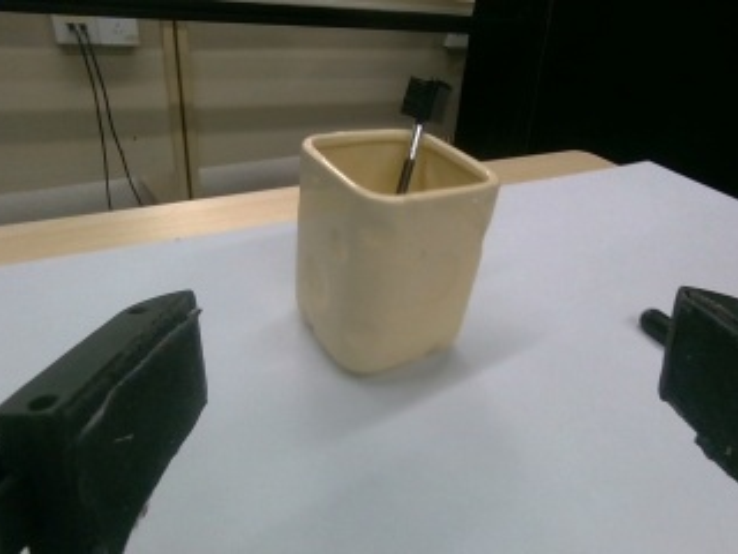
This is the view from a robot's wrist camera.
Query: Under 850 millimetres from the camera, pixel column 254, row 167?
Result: no
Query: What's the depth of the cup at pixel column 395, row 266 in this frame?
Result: 22.8 centimetres
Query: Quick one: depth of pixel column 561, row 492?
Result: 22.5 centimetres
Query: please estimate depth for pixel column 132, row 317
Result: 8.2 centimetres
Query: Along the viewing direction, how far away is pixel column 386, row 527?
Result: 20.4 centimetres
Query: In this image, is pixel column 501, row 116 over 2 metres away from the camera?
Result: no
